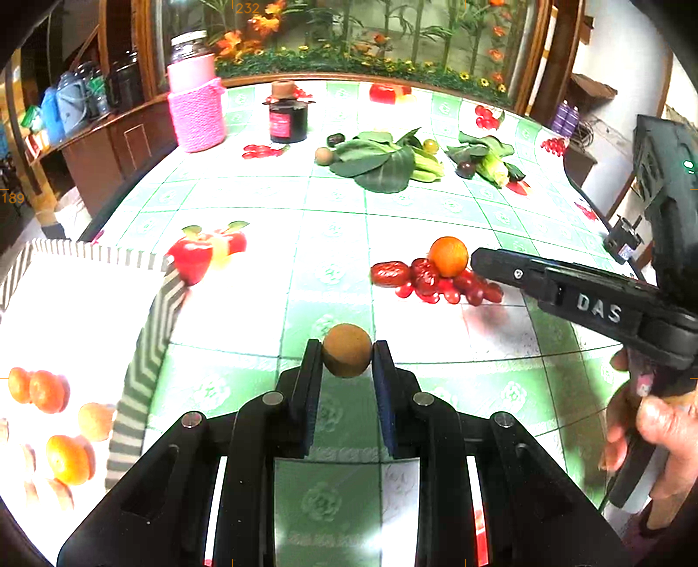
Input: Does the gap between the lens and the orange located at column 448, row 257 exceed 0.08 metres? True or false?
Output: True
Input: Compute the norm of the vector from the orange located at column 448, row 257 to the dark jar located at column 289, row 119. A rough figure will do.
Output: 0.28 metres
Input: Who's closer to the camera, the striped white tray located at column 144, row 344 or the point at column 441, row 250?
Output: The striped white tray located at column 144, row 344
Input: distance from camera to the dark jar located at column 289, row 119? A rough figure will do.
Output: 0.31 metres
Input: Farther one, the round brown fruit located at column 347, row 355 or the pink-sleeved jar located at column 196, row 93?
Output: The pink-sleeved jar
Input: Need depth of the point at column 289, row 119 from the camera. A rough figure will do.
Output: 0.31 metres
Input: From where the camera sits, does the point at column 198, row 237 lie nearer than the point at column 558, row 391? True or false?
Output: False
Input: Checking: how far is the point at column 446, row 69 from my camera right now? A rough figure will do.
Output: 0.90 metres
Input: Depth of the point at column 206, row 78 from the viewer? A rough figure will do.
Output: 0.25 metres
